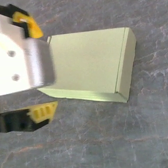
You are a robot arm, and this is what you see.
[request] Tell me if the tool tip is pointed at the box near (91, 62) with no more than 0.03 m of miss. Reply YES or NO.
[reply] NO
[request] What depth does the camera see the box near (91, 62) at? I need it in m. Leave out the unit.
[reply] 0.303
